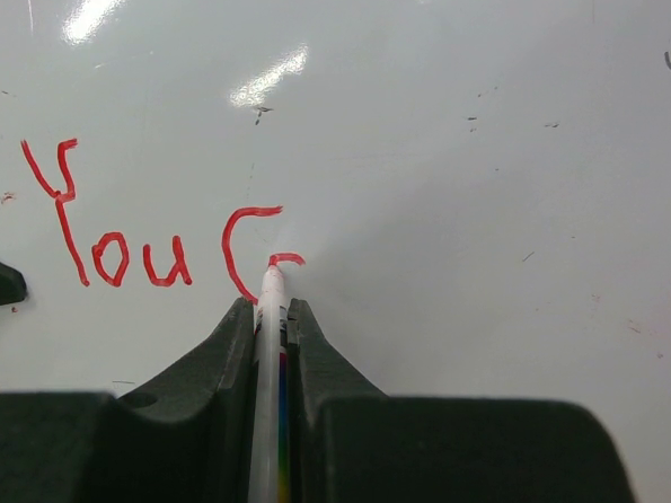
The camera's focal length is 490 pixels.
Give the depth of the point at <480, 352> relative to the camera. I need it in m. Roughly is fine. The depth is 0.20 metres.
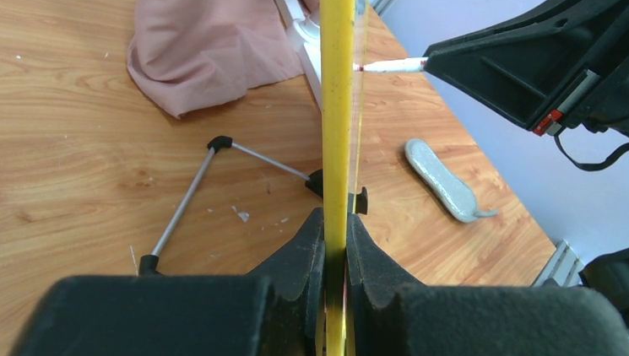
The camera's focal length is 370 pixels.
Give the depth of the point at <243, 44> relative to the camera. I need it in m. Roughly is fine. The depth is 0.41 metres.
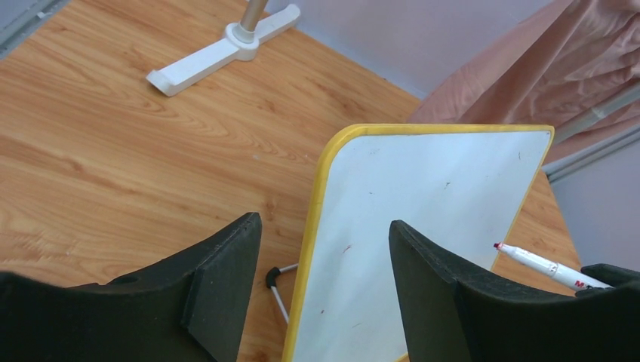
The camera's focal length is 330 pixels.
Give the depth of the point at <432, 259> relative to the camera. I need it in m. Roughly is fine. The depth is 0.10 metres.
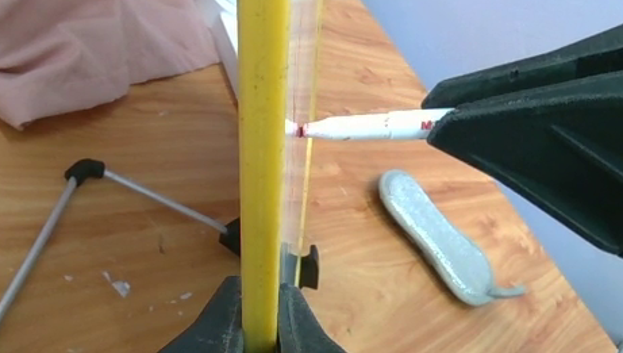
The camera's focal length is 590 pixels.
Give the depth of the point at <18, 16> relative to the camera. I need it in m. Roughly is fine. The depth is 0.35 metres.
